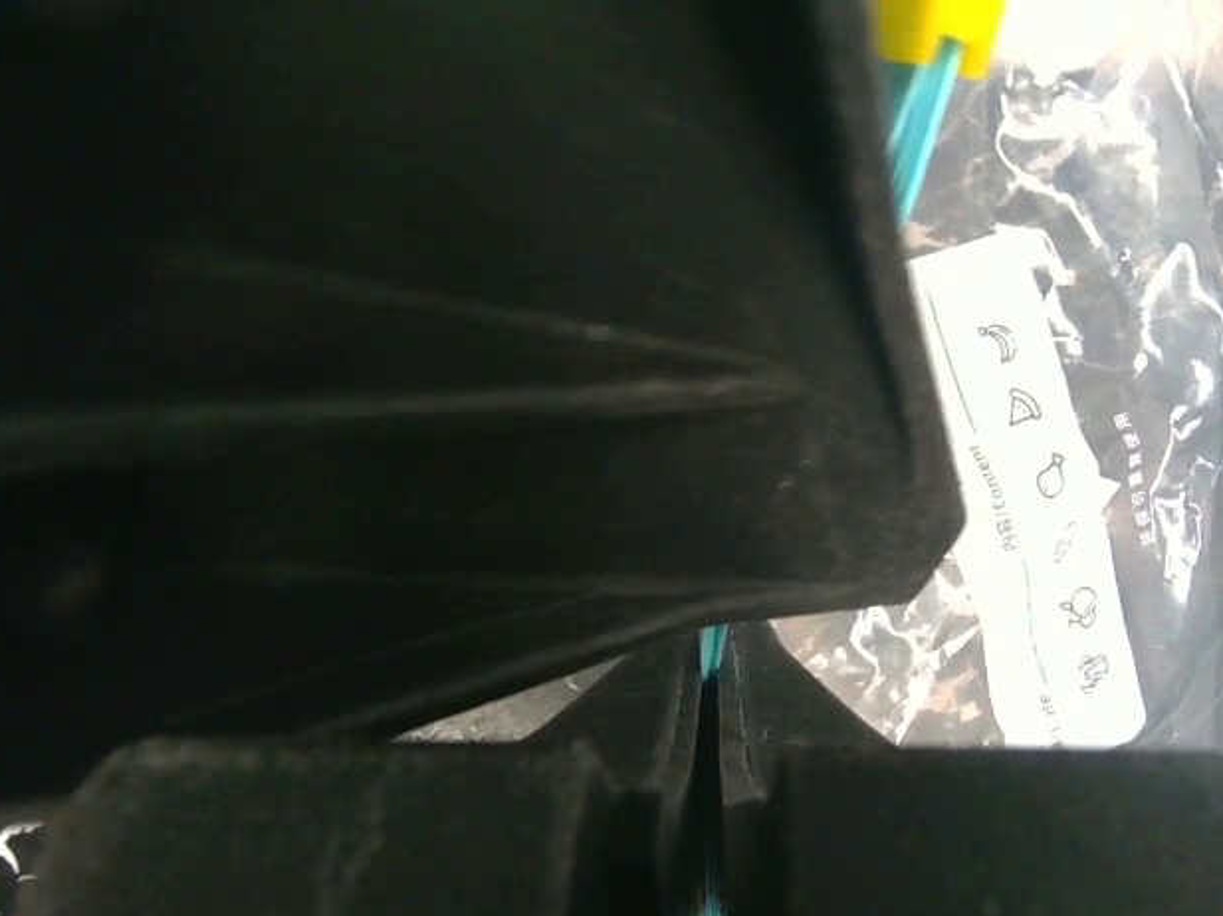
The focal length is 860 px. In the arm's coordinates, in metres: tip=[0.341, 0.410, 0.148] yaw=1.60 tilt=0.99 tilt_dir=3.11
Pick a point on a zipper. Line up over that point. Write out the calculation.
Zipper: at (712, 651)
Where the gripper would land: (710, 594)
Error right in the picture ≈ -0.003 m
Error up in the picture ≈ -0.006 m
Picture right, in the arm's axes = (cos(yaw), sin(yaw)) = (cos(1.60), sin(1.60)) = (-0.029, 1.000)
Picture up, in the arm's axes = (-sin(yaw), cos(yaw)) = (-1.000, -0.029)
Move = error right · picture right + error up · picture up = -0.003 · (-0.029, 1.000) + (-0.006) · (-1.000, -0.029) = (0.006, -0.003) m
Target = tip + move = (0.341, 0.410) + (0.006, -0.003) = (0.347, 0.407) m
Length of the move = √(0.006² + (-0.003)²) = 0.007 m
Lined up already (within 0.02 m)? 0.007 < 0.02, so yes
